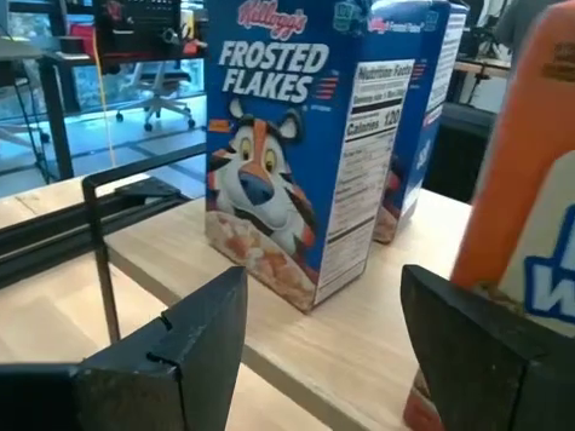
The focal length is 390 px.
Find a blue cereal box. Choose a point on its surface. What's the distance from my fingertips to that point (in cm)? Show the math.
Where the fingertips would meet: pixel (330, 279), depth ≈ 10.9 cm
Blue cereal box: pixel (310, 65), depth ≈ 12.8 cm
Forward = object depth - fingertip depth = 12.8 - 10.9 = 1.9 cm
Right of the fingertips ≈ -0.5 cm
Down from the fingertips ≈ -6.6 cm
Distance = sqrt(forward^2 + right^2 + down^2) = sqrt(1.9^2 + (-0.5)^2 + (-6.6)^2) = 6.9 cm
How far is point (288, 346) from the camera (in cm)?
15.1
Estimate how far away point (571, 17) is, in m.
0.068
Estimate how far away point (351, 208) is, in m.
0.153
